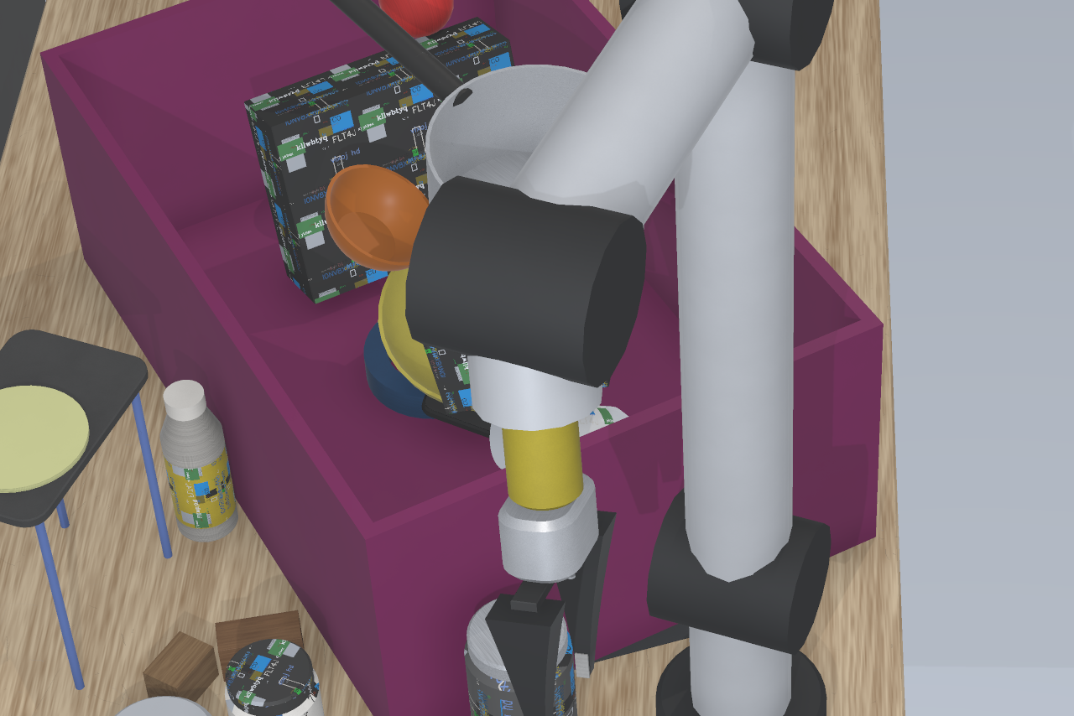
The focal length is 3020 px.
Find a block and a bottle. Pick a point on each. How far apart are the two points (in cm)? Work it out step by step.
Block: pixel (182, 669), depth: about 215.4 cm
Bottle: pixel (197, 464), depth: about 222.7 cm
Offset across the image: about 14.4 cm
Depth offset = 222.7 - 215.4 = 7.3 cm
Straight-line distance = sqrt(offset across the image^2 + depth offset^2) = sqrt(14.4^2 + 7.3^2) = 16.1 cm
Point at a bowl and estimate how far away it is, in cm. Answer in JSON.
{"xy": [374, 215], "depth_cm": 236.2}
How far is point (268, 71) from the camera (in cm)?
247.9
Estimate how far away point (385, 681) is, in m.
2.080
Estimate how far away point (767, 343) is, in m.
1.827
